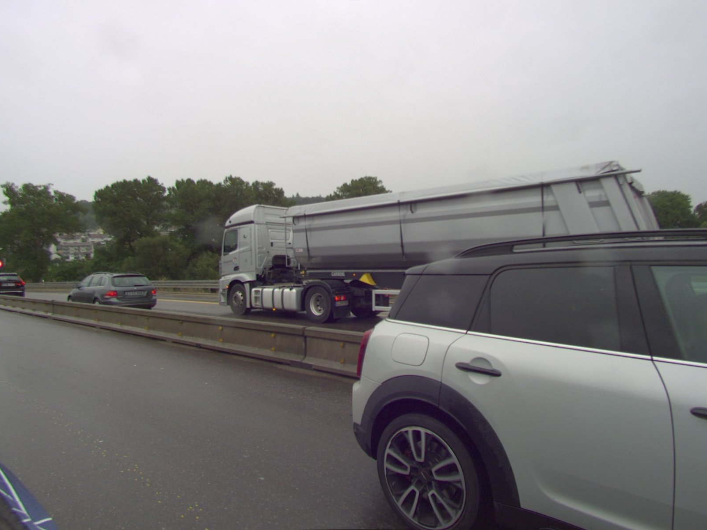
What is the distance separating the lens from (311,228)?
12261 millimetres

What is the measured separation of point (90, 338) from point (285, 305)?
195 inches

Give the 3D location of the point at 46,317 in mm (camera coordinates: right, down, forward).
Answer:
(-10030, 1680, 14494)

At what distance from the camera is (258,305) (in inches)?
545

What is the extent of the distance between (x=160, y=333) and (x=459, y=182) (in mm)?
7099

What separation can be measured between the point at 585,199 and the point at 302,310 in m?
7.75

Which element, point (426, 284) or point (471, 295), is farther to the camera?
point (426, 284)

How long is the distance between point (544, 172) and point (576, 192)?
703mm

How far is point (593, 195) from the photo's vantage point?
772 cm

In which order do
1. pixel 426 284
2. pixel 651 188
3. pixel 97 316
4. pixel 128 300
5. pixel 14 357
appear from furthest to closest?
pixel 128 300
pixel 97 316
pixel 14 357
pixel 651 188
pixel 426 284

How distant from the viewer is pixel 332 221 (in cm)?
1179

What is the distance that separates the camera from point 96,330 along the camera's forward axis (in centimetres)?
1162

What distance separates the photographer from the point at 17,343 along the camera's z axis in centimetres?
951

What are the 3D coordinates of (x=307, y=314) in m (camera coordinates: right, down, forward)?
(-1.32, 1.39, 12.69)

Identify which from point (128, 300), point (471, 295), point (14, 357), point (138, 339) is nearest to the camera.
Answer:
point (471, 295)

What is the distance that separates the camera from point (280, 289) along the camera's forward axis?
43.5 feet

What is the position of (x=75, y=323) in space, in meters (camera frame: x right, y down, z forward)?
(-7.93, 1.64, 12.67)

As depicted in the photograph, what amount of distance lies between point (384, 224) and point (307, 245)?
2.97m

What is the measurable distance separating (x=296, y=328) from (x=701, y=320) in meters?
11.4

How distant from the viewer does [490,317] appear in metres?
3.68

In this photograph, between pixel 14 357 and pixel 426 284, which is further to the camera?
pixel 14 357

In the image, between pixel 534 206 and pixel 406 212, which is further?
pixel 406 212

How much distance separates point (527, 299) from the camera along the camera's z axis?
2214mm
